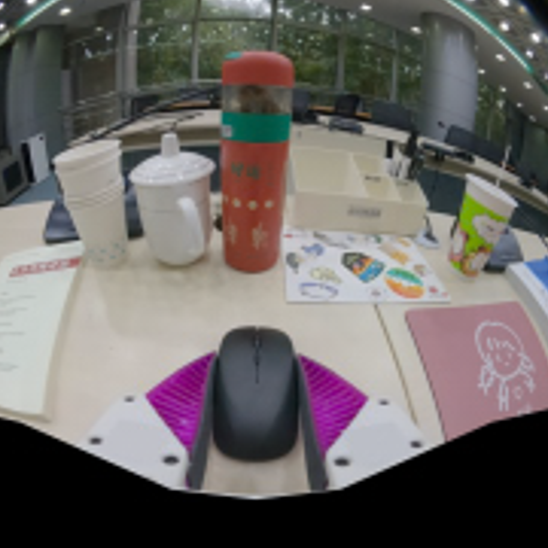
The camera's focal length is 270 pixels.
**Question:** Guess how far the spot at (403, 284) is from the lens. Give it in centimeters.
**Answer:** 29.6 centimeters.

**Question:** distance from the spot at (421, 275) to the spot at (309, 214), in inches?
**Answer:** 6.9 inches.

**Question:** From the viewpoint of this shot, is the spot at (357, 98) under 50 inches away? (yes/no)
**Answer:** No.

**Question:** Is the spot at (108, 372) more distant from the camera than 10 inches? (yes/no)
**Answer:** No.

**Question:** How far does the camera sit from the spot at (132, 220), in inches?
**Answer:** 12.8 inches.

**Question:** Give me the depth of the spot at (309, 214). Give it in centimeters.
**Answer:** 36.2 centimeters.

